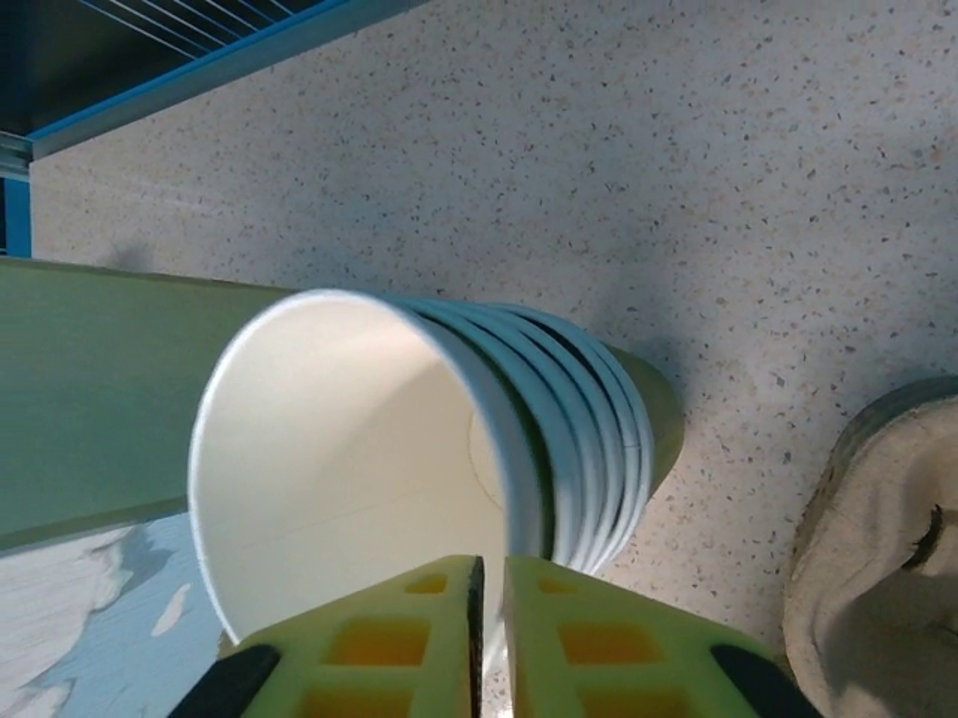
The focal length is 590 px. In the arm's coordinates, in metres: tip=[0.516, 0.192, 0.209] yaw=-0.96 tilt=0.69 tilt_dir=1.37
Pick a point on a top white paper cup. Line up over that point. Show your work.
Top white paper cup: at (345, 464)
Going straight down, the gripper lands at: (576, 529)
Gap right in the picture: about -0.071 m
Gap up in the picture: about 0.009 m
Picture right, in the arm's axes = (cos(yaw), sin(yaw)) = (cos(-0.96), sin(-0.96)) = (0.574, -0.819)
Picture up, in the arm's axes = (-sin(yaw), cos(yaw)) = (0.819, 0.574)
Move = gap right * picture right + gap up * picture up = -0.071 * (0.574, -0.819) + 0.009 * (0.819, 0.574) = (-0.033, 0.063) m
New position = tip + move = (0.516, 0.192) + (-0.033, 0.063) = (0.483, 0.255) m
Distance to move = sqrt((-0.033)^2 + 0.063^2) = 0.071 m
Lined up before moving (within 0.02 m)? 0.071 >= 0.02, so no
